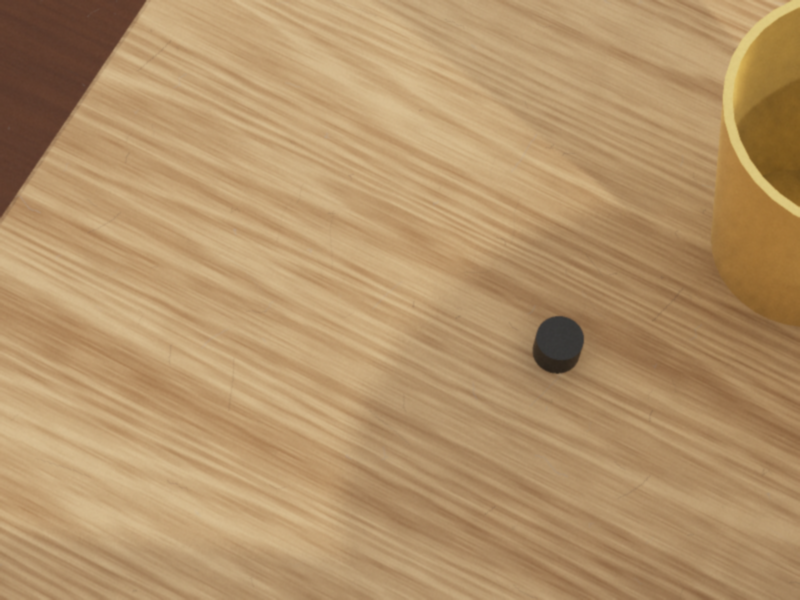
Input: Camera distance of the cap seen at (558, 344)?
Options: 450 mm | 784 mm | 259 mm | 149 mm
Output: 784 mm
Input: how about pixel (14, 317), is it farther than 600 mm from the camera
Options: Yes | No
Output: Yes
Input: Need depth of pixel (708, 104) from the camera.
Options: 480 mm | 839 mm
Output: 839 mm
Input: How far does the camera sit from pixel (735, 23)?
Options: 399 mm | 853 mm
Output: 853 mm
Input: Depth-wise, which is further back, pixel (681, 22) or pixel (733, 93)?
Options: pixel (681, 22) | pixel (733, 93)
Output: pixel (681, 22)
